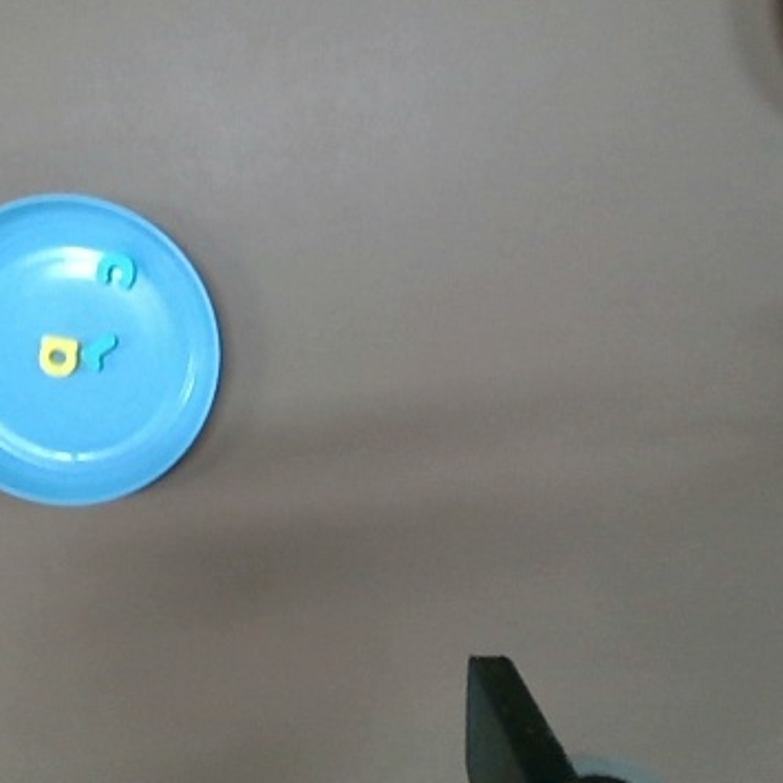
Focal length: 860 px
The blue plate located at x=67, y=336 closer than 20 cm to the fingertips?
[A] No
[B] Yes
A
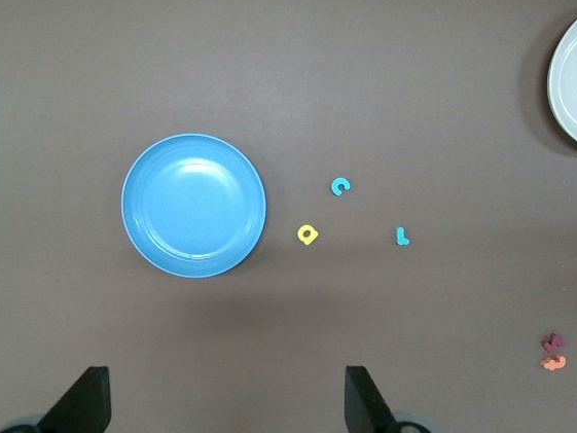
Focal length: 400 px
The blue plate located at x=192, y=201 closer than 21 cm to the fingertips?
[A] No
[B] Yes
A
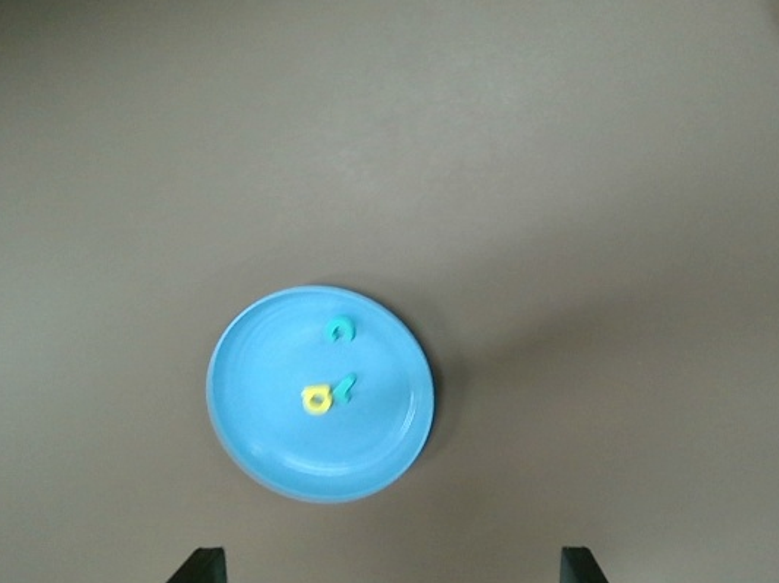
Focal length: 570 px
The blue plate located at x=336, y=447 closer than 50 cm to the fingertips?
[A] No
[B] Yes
B
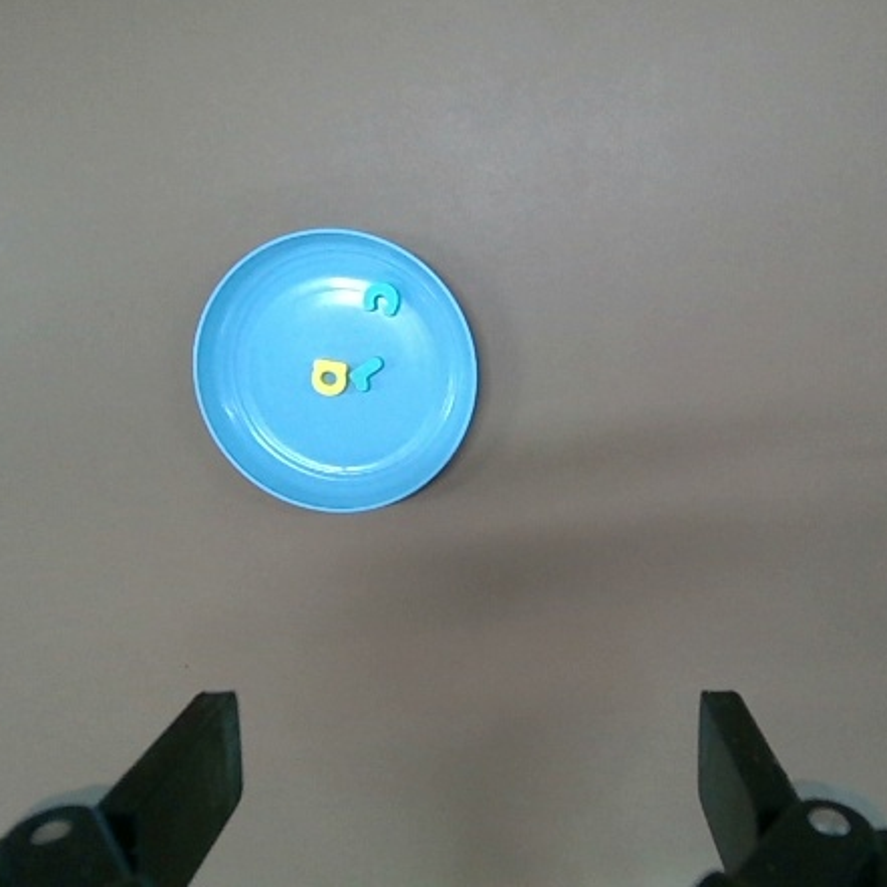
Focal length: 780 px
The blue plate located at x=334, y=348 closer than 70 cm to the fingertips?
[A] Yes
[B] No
A
